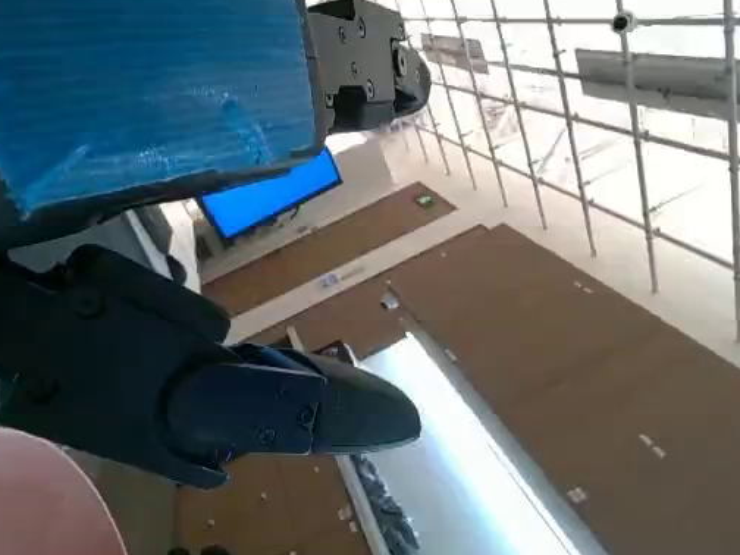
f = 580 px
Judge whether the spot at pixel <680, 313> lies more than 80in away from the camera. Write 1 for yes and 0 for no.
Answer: 1
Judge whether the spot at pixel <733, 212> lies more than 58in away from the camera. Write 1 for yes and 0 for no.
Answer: 1
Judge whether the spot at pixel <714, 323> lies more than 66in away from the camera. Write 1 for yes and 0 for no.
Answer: 1
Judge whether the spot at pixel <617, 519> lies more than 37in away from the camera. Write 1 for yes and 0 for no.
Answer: 1
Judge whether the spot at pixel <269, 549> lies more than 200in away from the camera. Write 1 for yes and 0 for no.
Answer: 0
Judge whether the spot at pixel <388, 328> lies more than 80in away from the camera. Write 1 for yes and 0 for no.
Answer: 1
